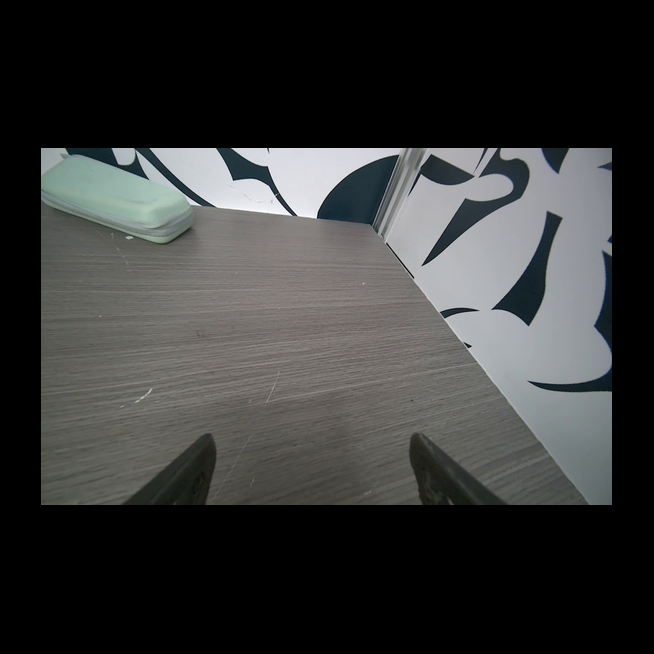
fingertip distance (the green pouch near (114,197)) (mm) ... 335
